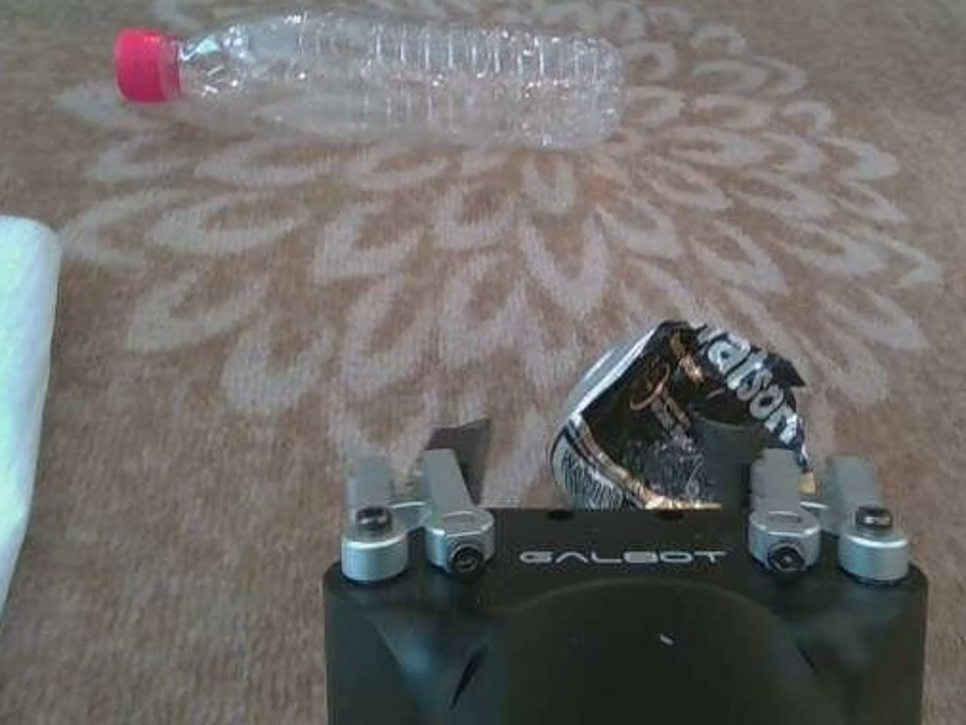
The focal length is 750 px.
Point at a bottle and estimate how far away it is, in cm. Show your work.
Location: (333, 75)
Edge pixels: (114, 56), (619, 95)
Apparent size = sqrt((619 - 114)^2 + (95 - 56)^2) = 507 px
Physical size ≈ 23.4 cm
Distance from the camera = focal length * physical size / apparent size = 750 * 23.4 / 507 = 34.6 cm
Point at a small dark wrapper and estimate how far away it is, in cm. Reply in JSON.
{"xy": [672, 414], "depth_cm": 24.4}
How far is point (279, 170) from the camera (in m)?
0.35
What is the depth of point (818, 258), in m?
0.40
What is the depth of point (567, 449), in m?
0.24
